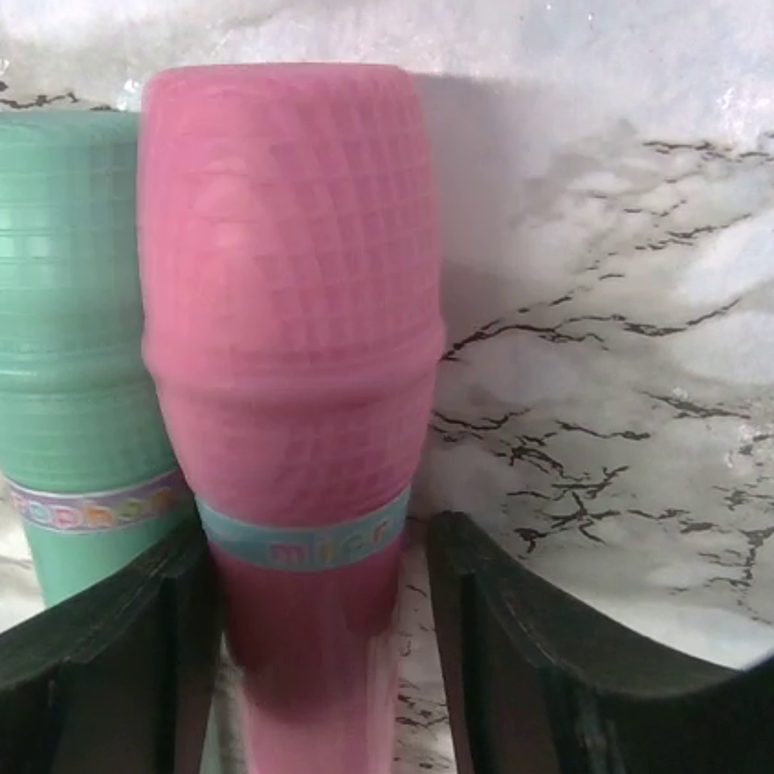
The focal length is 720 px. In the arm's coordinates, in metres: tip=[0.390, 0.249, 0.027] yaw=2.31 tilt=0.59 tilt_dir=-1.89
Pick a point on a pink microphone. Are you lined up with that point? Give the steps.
Pink microphone: at (290, 239)
Going straight down, the gripper lands at: (329, 530)
Error right in the image ≈ 0.011 m (measured in the arm's xy plane; from this camera angle, the point appears left of the landing spot)
Error up in the image ≈ 0.063 m
Image right, in the arm's axes = (cos(yaw), sin(yaw)) = (cos(2.31), sin(2.31)) = (-0.674, 0.739)
Image up, in the arm's axes = (-sin(yaw), cos(yaw)) = (-0.739, -0.674)
Move = error right · image right + error up · image up = 0.011 · (-0.674, 0.739) + 0.063 · (-0.739, -0.674) = (-0.054, -0.034) m
Goal = tip + move = (0.390, 0.249) + (-0.054, -0.034) = (0.336, 0.215) m
Length of the move = √((-0.054)² + (-0.034)²) = 0.064 m
Lined up (within 0.02 m)? 0.064 ≥ 0.02, so no
